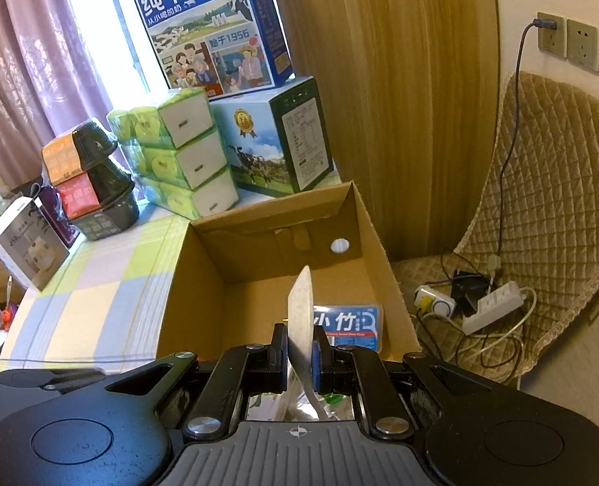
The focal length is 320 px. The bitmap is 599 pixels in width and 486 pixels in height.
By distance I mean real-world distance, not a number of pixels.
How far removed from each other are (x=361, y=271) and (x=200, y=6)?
1.641 feet

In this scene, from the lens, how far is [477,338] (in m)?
0.622

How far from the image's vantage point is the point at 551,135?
0.443m

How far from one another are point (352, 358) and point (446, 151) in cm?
78.8

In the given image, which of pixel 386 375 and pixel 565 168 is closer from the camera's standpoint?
pixel 386 375

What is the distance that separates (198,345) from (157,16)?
54.8 centimetres

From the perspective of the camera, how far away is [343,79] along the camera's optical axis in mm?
606

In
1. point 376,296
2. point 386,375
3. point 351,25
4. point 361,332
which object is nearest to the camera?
point 386,375

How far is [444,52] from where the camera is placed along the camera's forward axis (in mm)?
570

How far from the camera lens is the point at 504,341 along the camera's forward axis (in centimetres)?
59.9

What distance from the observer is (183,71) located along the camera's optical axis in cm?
51.1

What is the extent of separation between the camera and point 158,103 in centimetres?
44.4

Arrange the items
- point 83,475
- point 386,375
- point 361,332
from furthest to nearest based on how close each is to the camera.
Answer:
point 361,332, point 386,375, point 83,475

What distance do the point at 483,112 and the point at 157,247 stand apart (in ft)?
2.682

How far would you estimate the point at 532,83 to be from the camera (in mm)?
452

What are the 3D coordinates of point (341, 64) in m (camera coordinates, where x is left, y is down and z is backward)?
(-0.086, -0.366, -0.584)

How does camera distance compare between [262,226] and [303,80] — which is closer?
[262,226]

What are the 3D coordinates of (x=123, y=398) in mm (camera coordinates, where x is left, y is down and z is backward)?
(40, 35, -59)

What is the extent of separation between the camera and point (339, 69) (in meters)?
0.591

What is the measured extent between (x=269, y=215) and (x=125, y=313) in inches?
12.22

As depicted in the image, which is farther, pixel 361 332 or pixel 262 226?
pixel 262 226

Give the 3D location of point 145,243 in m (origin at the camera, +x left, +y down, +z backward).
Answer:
(0.317, -0.002, -0.613)

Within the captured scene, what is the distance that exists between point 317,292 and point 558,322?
488 millimetres
